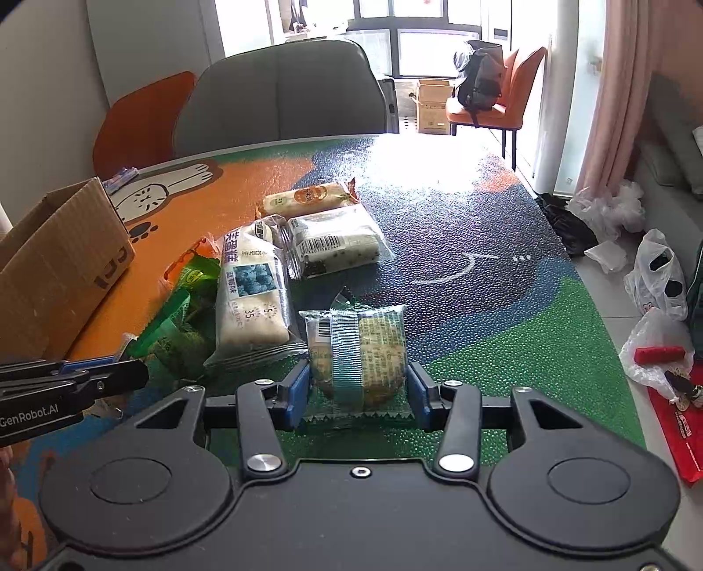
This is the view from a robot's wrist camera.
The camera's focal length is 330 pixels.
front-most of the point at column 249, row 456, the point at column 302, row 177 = The point at column 249, row 456.
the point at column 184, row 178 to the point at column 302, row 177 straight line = 210 millimetres.
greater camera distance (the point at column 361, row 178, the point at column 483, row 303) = The point at column 361, row 178.
